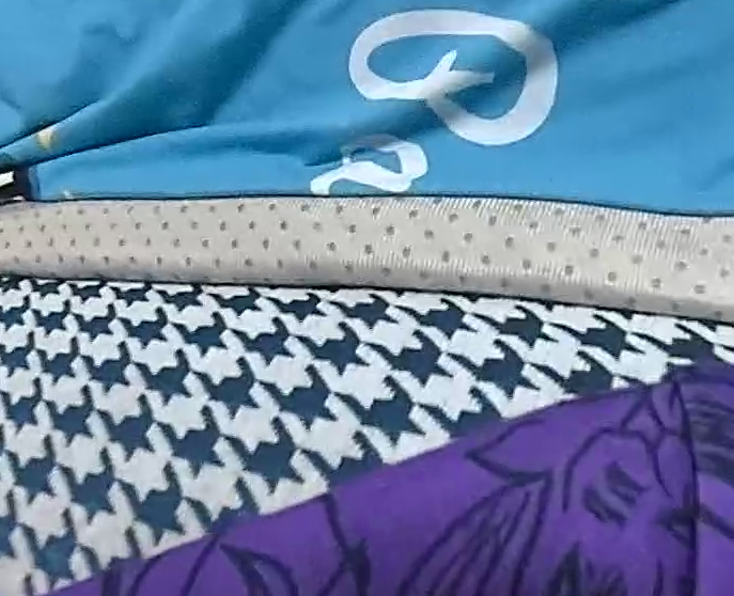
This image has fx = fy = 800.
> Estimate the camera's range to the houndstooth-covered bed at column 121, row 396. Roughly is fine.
24 cm
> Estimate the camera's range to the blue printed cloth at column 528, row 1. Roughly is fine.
25 cm
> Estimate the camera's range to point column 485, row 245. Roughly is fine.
25 cm
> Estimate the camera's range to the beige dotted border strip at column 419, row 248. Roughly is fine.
26 cm
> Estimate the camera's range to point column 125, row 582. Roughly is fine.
17 cm
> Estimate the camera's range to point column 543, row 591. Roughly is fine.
13 cm
